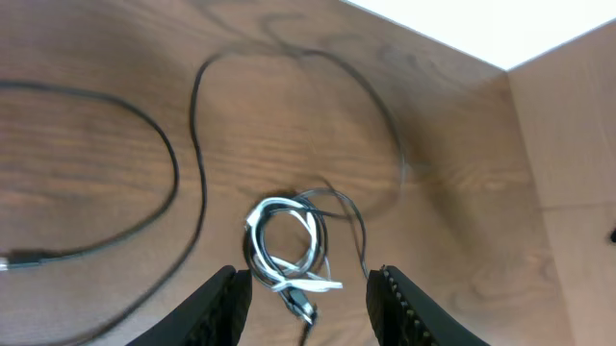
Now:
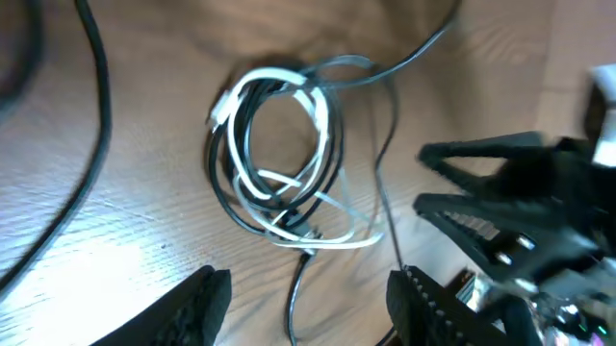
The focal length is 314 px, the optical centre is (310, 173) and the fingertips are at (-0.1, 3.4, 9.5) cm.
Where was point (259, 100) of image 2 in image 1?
[269, 214]
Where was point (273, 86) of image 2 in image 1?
[278, 206]
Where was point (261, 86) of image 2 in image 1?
[270, 207]
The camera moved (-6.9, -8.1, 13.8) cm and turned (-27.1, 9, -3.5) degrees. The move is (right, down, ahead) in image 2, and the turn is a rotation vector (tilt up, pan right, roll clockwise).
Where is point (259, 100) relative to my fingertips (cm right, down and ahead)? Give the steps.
Match in image 1: (269, 214)
Lens distortion: small
With the camera's turn undone = (269, 214) rotated by (27.1, -9, 3.5) degrees = (215, 55)
Parallax in y = 55 − 100 = -45 px
Pixels from centre = 55 − 173 = -118 px
Depth = (focal length × move down − pixels from centre × move ahead) ÷ parallax = (314 × (-8.1) − (-118) × 13.8) ÷ (-45) = (-2543.4 − (-1628.4)) ÷ (-45) = -915 ÷ (-45) = 20.3 cm
Right of the camera = (x − centre x) × depth ÷ focal length = (259 − 310) × 20.3 ÷ 314 = -3.3 cm
Down from the camera = (y − centre y) × depth ÷ focal length = (100 − 173) × 20.3 ÷ 314 = -4.7 cm
From the fingertips = (right, down, depth) − fingertips = (-3.3, -4.7, 20.3) − (-0.1, 3.4, 9.5) = (-3.2, -8.1, 10.8) cm
Between the fingers? no
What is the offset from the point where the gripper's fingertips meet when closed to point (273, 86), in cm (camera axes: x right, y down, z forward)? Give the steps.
Match in image 1: (278, 206)
Lens distortion: small
With the camera's turn undone = (278, 206) rotated by (27.1, -9, 3.5) degrees = (225, 46)
Parallax in x = 225 − 273 = -48 px
Pixels from centre = 225 − 310 = -85 px
Depth = (focal length × move right − pixels from centre × move ahead) ÷ parallax = (314 × (-6.9) − (-85) × 13.8) ÷ (-48) = (-2166.6 − (-1173)) ÷ (-48) = -993.6 ÷ (-48) = 20.7 cm
Right of the camera = (x − centre x) × depth ÷ focal length = (273 − 310) × 20.7 ÷ 314 = -2.4 cm
Down from the camera = (y − centre y) × depth ÷ focal length = (86 − 173) × 20.7 ÷ 314 = -5.7 cm
From the fingertips = (right, down, depth) − fingertips = (-2.4, -5.7, 20.7) − (-0.1, 3.4, 9.5) = (-2.3, -9.1, 11.2) cm
Between the fingers? no
